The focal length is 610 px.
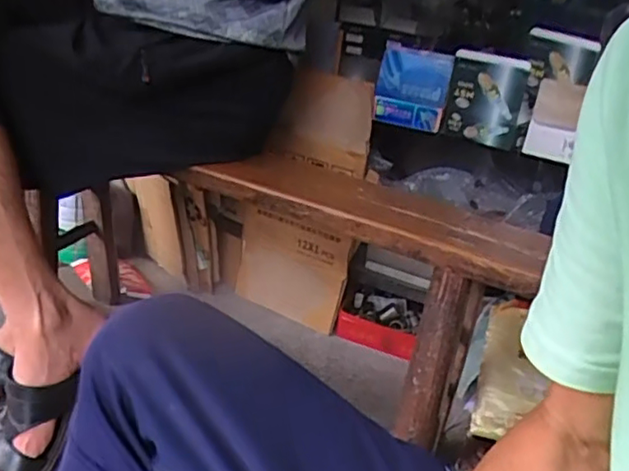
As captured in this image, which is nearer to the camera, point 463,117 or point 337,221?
point 337,221

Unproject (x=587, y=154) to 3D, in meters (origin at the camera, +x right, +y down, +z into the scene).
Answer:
(0.118, -0.035, 0.265)

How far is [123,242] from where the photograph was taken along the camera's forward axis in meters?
1.413

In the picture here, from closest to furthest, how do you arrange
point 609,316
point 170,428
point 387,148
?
point 609,316, point 170,428, point 387,148

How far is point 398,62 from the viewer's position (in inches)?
46.79

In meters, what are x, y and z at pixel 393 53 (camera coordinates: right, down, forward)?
(0.154, -0.356, 1.195)

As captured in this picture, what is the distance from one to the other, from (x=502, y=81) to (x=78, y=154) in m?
0.750

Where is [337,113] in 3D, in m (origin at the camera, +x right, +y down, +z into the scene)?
(0.044, -0.227, 1.137)

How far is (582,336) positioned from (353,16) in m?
1.521

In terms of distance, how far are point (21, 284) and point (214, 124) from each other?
314mm

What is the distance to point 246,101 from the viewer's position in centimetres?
80.5

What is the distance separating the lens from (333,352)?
3.924 feet

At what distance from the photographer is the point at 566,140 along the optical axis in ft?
3.567

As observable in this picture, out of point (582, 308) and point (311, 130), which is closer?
point (582, 308)

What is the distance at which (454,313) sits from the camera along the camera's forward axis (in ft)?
2.259

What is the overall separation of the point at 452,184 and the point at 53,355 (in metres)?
0.842

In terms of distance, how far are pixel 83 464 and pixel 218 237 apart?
0.916 m

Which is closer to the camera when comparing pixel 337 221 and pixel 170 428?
pixel 170 428

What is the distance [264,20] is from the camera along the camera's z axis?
2.656 ft

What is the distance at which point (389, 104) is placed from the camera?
1208 mm

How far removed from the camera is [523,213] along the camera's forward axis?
1.261m

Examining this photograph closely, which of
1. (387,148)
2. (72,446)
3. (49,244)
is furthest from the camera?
(387,148)

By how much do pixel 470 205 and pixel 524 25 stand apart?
1.262 meters
